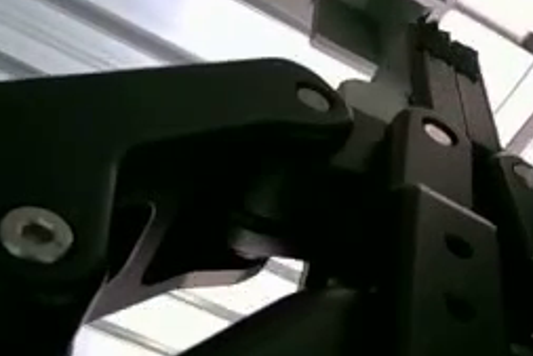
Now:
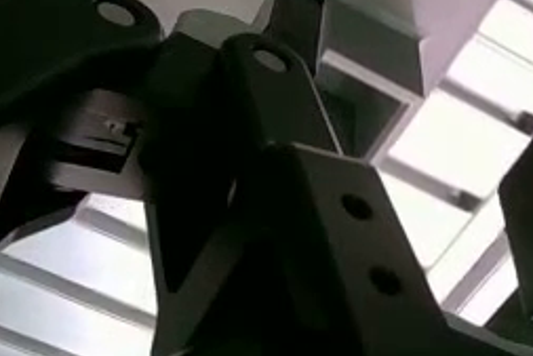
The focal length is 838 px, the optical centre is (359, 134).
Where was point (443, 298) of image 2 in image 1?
hidden
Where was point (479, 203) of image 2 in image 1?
hidden
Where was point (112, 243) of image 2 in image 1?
hidden
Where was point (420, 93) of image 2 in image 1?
out of view
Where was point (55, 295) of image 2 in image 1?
hidden
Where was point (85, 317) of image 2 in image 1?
hidden
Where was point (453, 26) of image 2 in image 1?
out of view
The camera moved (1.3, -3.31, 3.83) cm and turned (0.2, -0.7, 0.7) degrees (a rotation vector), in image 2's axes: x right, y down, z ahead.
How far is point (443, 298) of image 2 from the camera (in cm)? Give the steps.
Match in image 1: hidden, so can't triangulate
Depth by eye: about 34.0 cm
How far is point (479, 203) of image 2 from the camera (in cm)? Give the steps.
Match in image 1: hidden, so can't triangulate
Depth by eye: about 32.0 cm
